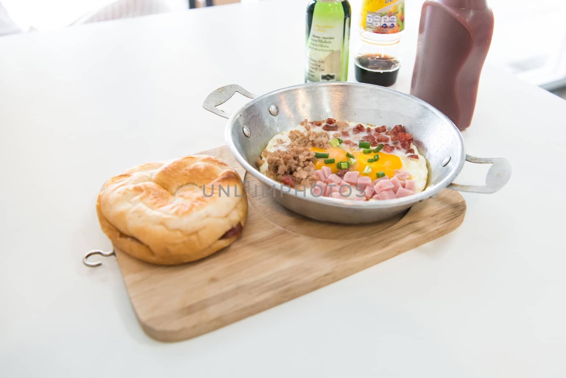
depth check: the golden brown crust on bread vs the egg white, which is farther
the egg white
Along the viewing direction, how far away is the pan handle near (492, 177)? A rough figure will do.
approximately 430 mm
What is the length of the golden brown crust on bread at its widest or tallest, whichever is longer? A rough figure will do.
approximately 98 mm
